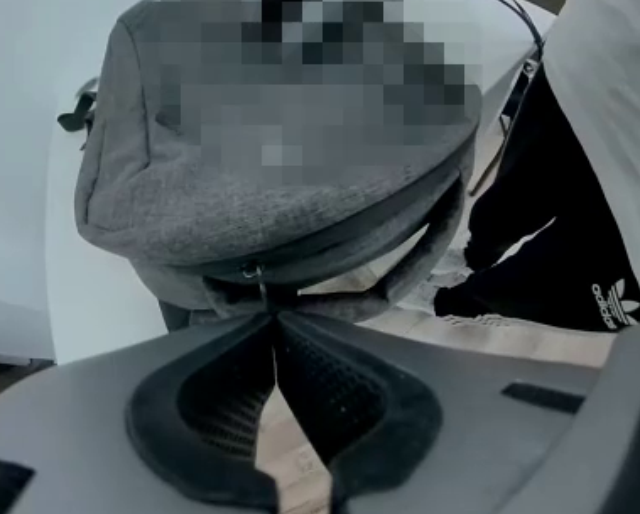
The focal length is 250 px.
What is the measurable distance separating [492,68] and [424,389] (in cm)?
31.6

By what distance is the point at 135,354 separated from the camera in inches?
2.56

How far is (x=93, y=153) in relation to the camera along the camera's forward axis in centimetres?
15.4

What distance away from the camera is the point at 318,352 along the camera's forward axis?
0.090 metres

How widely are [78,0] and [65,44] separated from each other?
0.097m

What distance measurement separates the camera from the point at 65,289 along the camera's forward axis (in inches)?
7.65

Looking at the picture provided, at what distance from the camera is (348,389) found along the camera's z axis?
76 millimetres

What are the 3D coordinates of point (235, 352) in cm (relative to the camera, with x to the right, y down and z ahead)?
(-2.7, 3.3, 8.4)

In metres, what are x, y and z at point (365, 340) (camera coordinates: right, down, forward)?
(0.016, 0.029, 0.090)

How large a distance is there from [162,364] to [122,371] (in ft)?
0.037

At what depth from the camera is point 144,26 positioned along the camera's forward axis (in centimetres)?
16.9

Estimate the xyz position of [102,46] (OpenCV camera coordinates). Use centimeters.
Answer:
(-44.8, -41.6, 29.0)

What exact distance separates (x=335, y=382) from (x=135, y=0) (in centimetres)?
67.6

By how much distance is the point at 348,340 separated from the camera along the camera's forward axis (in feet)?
0.296

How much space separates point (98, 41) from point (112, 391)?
650 millimetres

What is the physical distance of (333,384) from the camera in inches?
3.25

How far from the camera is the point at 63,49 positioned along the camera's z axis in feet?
0.783
